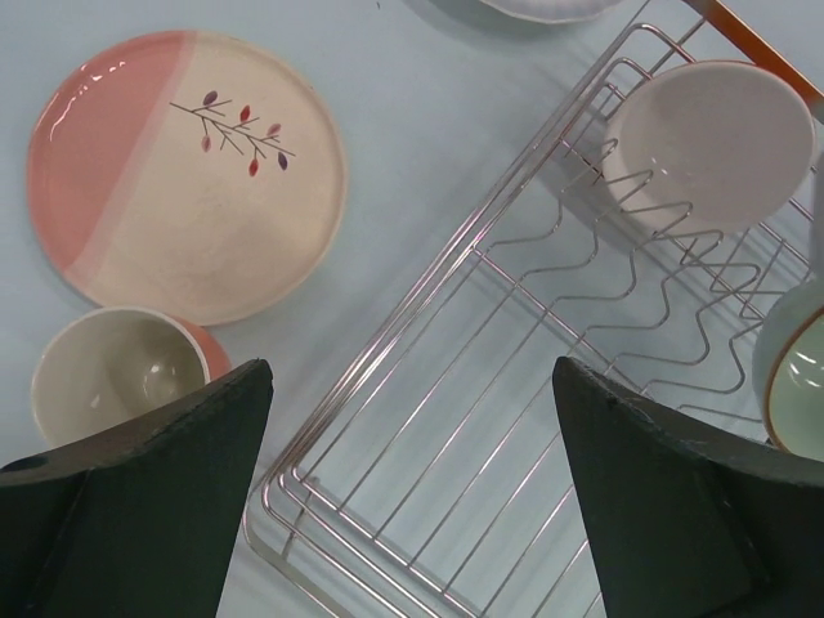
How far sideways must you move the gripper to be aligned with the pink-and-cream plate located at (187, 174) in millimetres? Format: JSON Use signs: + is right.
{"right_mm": -157}
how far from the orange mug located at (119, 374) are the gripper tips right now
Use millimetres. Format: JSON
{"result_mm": 238}
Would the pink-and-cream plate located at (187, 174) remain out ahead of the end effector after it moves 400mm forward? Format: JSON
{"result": false}
